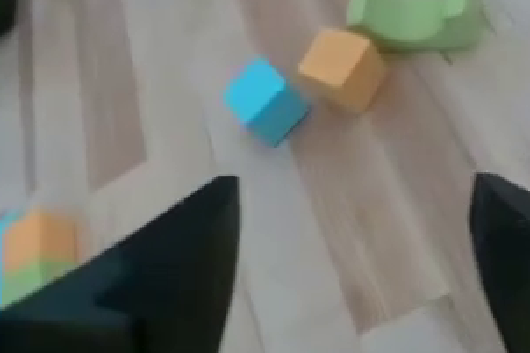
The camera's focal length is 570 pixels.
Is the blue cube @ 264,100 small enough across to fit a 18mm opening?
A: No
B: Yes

A

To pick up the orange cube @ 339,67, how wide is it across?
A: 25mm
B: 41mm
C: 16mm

B

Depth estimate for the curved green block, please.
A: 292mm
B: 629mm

A

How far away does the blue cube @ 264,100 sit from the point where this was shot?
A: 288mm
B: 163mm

A

